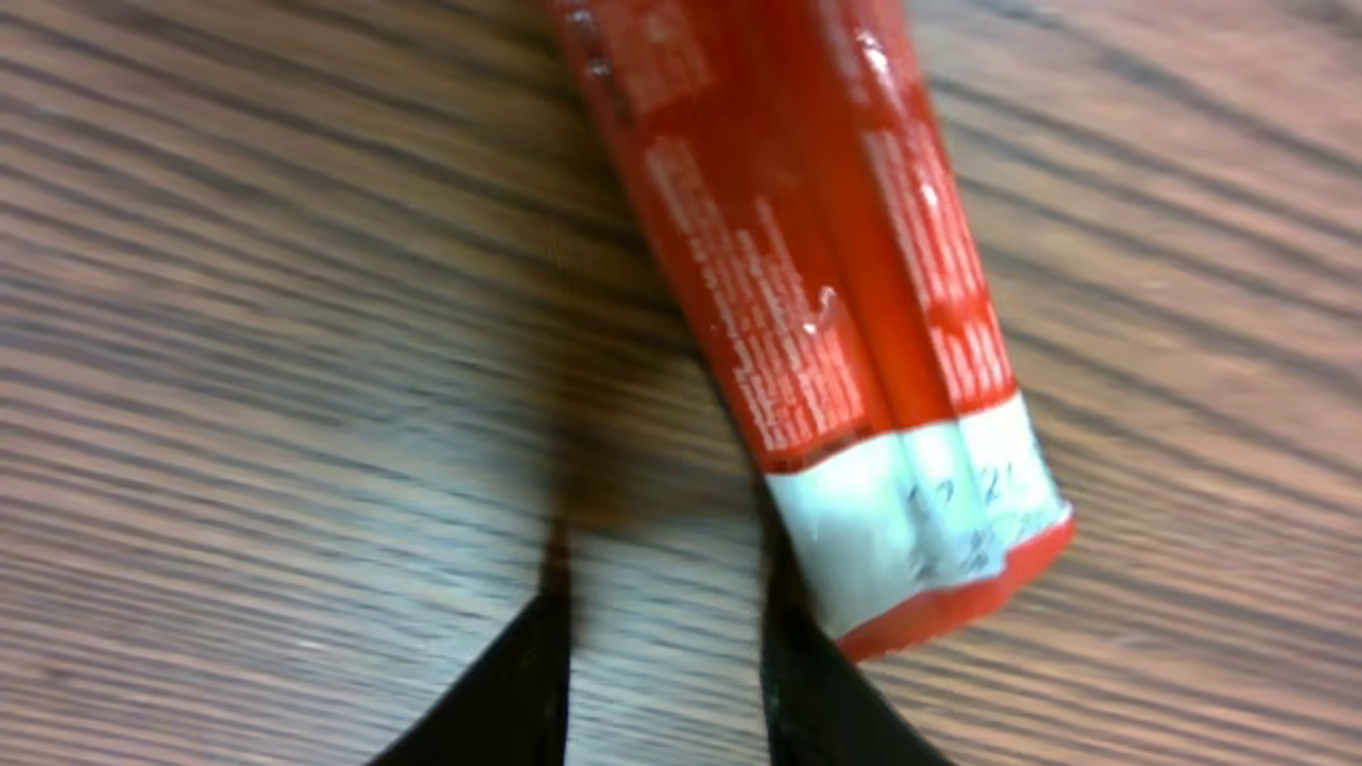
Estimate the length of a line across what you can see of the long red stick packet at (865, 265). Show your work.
True size ≈ 3.1 cm
Opposite edges: (699, 337), (965, 223)
Apparent size = √((965 - 699)² + (337 - 223)²) = 289 px
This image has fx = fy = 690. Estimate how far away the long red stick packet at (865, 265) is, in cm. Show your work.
Depth = focal length × true size / apparent size = 690 × 3.1 / 289 = 7.4 cm
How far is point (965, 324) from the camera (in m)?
0.076
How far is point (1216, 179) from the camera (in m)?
0.075
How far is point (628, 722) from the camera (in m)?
0.104
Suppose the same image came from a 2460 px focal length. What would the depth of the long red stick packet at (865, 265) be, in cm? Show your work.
Depth = focal length × true size / apparent size = 2460 × 3.1 / 289 = 26.4 cm
